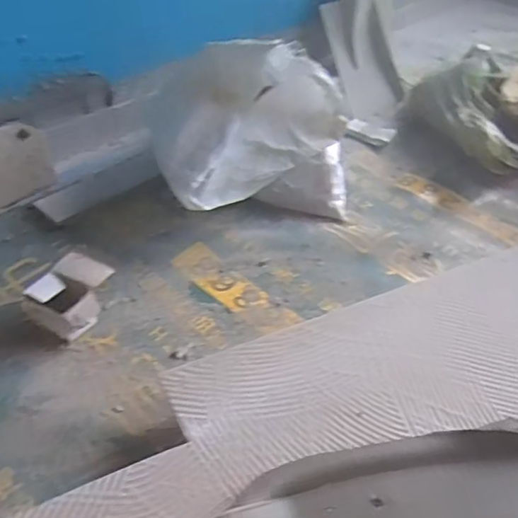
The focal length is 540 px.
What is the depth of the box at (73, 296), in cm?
76.3
